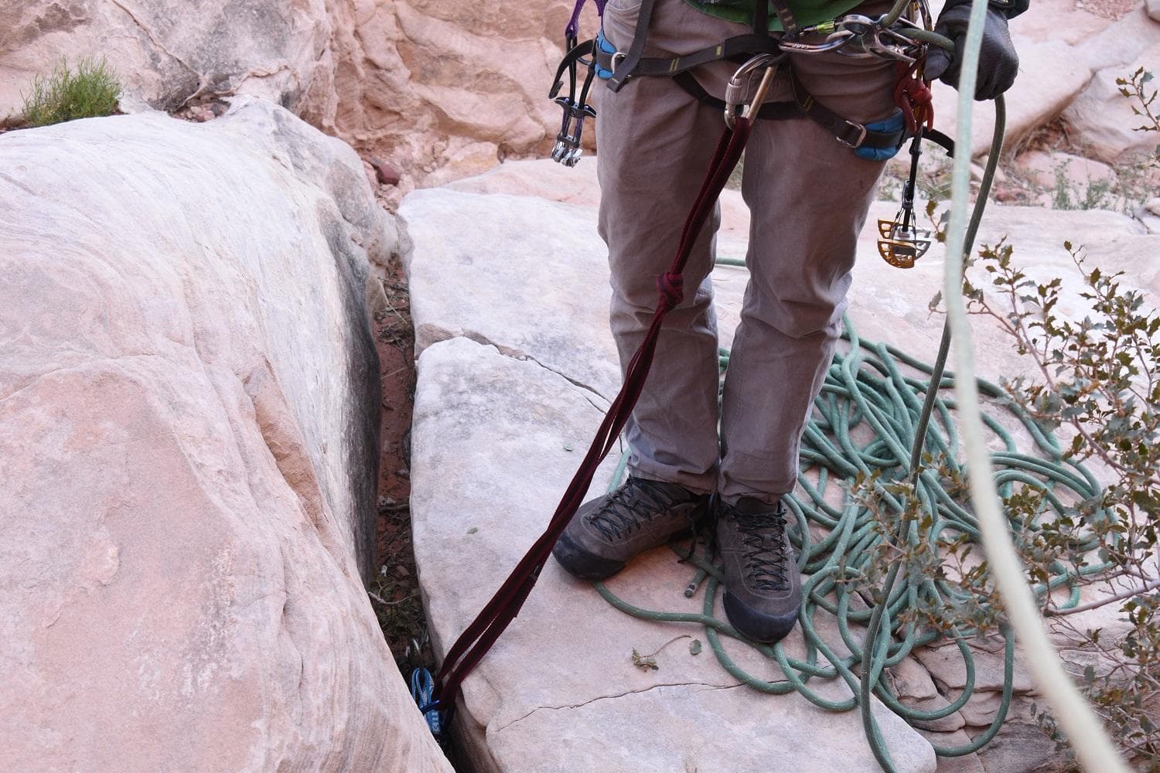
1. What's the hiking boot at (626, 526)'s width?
approx. 11 cm
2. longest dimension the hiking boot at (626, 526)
approx. 28 cm
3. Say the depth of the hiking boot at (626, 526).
approx. 251 cm
